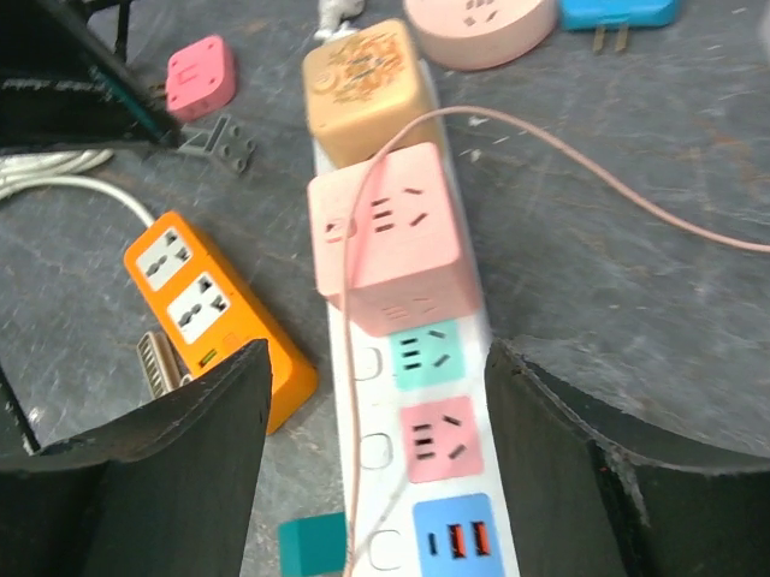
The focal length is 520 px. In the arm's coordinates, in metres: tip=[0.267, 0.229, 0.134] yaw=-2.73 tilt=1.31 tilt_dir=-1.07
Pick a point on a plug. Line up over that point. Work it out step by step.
Plug: at (477, 33)
Where the gripper would land: (450, 408)
Error right in the picture ≈ 0.028 m
Error up in the picture ≈ 0.221 m
Picture right, in the arm's axes = (cos(yaw), sin(yaw)) = (cos(-2.73), sin(-2.73)) = (-0.916, -0.400)
Picture up, in the arm's axes = (-sin(yaw), cos(yaw)) = (0.400, -0.916)
Move = error right · picture right + error up · picture up = 0.028 · (-0.916, -0.400) + 0.221 · (0.400, -0.916) = (0.063, -0.214) m
Target = tip + move = (0.267, 0.229) + (0.063, -0.214) = (0.330, 0.015) m
Length of the move = √(0.063² + (-0.214)²) = 0.223 m
Lined up before the move (within 0.02 m)? 0.223 ≥ 0.02, so no
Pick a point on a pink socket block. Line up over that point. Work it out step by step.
Pink socket block: at (200, 66)
Where the gripper would land: (450, 408)
Error right in the picture ≈ -0.191 m
Error up in the picture ≈ 0.284 m
Picture right, in the arm's axes = (cos(yaw), sin(yaw)) = (cos(-2.73), sin(-2.73)) = (-0.916, -0.400)
Picture up, in the arm's axes = (-sin(yaw), cos(yaw)) = (0.400, -0.916)
Move = error right · picture right + error up · picture up = -0.191 · (-0.916, -0.400) + 0.284 · (0.400, -0.916) = (0.289, -0.184) m
Target = tip + move = (0.267, 0.229) + (0.289, -0.184) = (0.556, 0.045) m
Length of the move = √(0.289² + (-0.184)²) = 0.343 m
Lined up before the move (within 0.02 m)? 0.343 ≥ 0.02, so no
